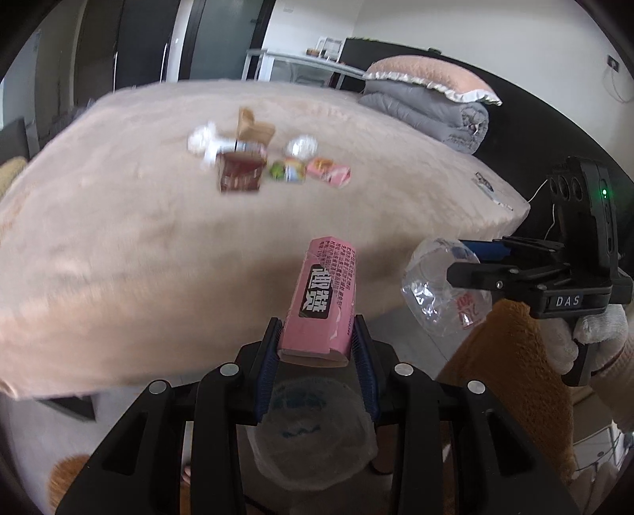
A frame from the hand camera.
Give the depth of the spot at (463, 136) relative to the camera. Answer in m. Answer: About 1.005 m.
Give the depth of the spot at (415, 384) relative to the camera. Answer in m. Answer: About 0.069 m.
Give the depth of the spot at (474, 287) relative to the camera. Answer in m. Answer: About 0.142 m.
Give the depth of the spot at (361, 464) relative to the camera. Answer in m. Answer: About 0.353 m.
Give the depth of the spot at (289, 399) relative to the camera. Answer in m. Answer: About 0.537 m.
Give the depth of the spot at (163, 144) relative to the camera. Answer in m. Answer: About 0.333 m.
